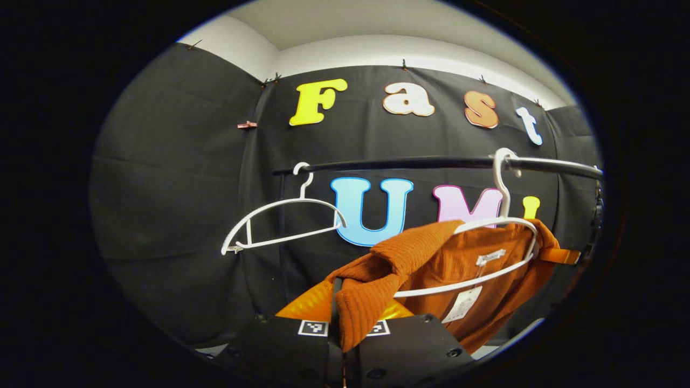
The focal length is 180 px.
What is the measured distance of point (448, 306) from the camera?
0.175 m

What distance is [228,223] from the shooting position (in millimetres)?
737

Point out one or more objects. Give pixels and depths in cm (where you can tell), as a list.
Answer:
- white hanger [501, 226]
- rail [432, 161]: 20.3 cm

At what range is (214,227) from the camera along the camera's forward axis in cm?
65.5

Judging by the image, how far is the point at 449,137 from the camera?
24.35 inches

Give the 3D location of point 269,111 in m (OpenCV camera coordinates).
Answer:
(-0.446, -0.566, 0.826)

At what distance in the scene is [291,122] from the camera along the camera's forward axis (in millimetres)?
795

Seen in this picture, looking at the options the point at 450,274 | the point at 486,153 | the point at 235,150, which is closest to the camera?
the point at 450,274

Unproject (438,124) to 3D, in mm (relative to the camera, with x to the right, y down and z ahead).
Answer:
(419, -368, 631)

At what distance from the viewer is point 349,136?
73.5 cm

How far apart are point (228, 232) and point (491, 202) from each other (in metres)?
1.265

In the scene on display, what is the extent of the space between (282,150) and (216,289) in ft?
3.003

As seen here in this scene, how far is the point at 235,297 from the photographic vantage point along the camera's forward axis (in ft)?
2.193

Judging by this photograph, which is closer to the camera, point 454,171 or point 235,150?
point 454,171

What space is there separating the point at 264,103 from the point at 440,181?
108.5cm

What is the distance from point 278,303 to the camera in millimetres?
775

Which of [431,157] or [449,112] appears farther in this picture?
[449,112]

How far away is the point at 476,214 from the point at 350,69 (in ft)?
3.512
